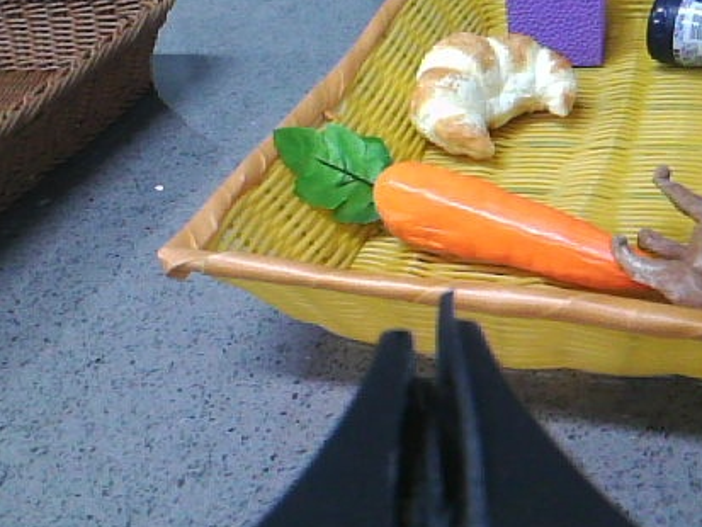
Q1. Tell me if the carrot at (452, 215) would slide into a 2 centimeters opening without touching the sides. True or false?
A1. False

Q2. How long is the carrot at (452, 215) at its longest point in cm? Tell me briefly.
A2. 11 centimeters end to end.

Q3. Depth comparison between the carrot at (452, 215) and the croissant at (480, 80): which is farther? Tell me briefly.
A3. the croissant

